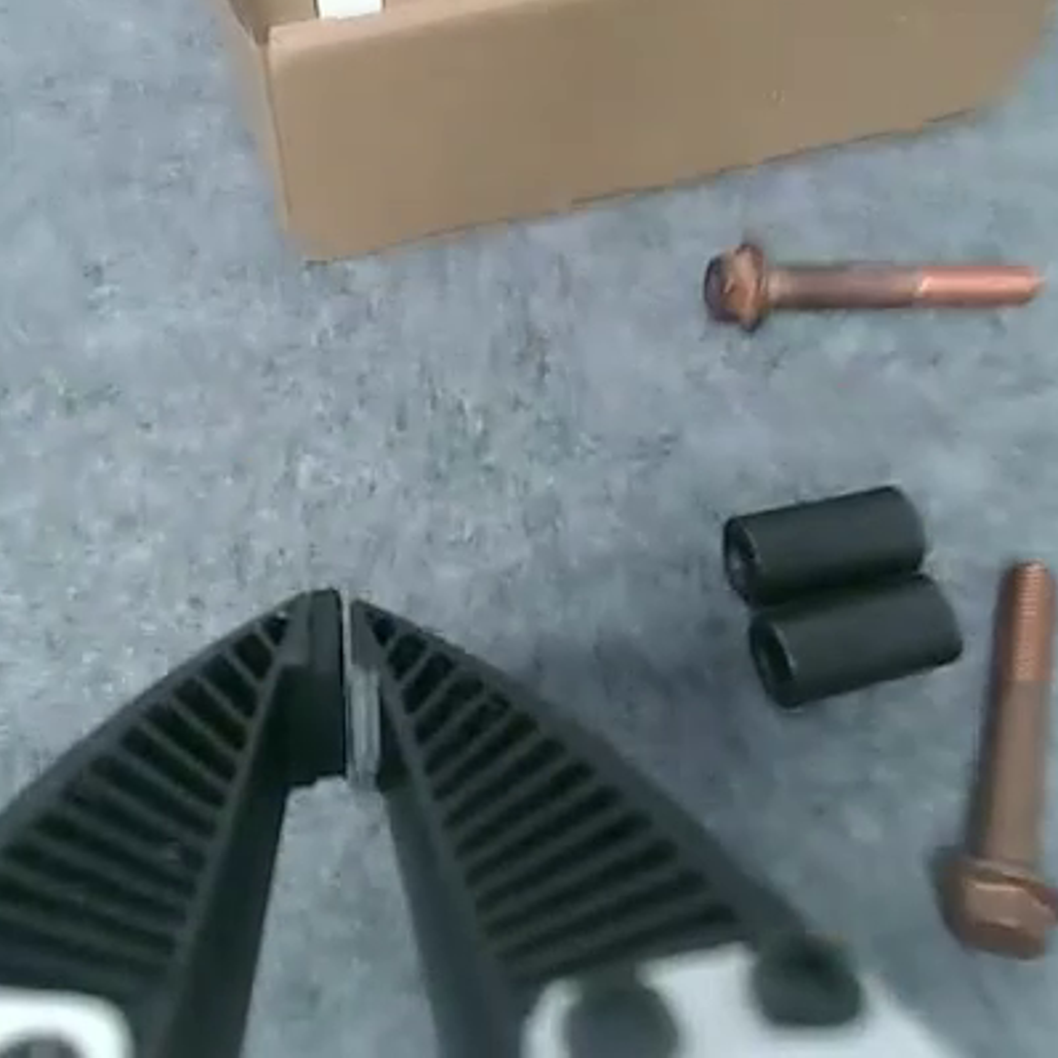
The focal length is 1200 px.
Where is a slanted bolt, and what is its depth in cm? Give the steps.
Pixel: (1008, 753)
Opposite edges: (992, 632), (1005, 956)
Span in the image = sqrt((1005 - 992)^2 + (956 - 632)^2) = 324 px
Physical span ≈ 6.1 cm
Distance from the camera = focal length * physical span / span in the image = 1200 * 6.1 / 324 = 22.6 cm
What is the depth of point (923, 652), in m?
0.219
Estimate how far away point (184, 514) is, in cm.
25.2
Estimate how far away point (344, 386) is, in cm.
27.0
